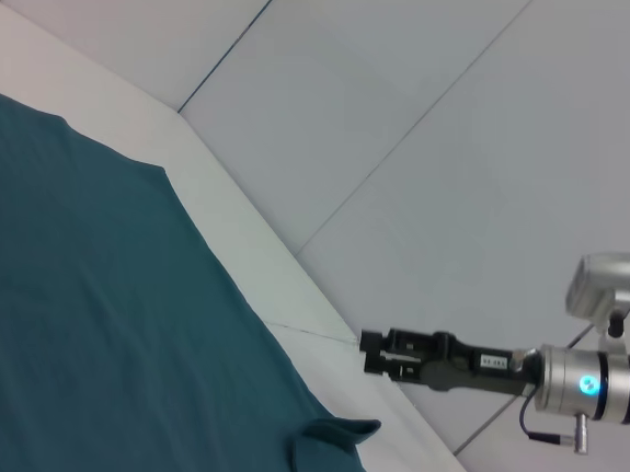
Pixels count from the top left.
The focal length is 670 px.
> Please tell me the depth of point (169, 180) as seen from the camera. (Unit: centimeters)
82 centimeters
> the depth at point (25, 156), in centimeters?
59 centimeters
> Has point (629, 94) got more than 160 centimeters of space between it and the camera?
No
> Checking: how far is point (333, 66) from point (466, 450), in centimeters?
60 centimeters
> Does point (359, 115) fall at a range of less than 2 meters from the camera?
Yes
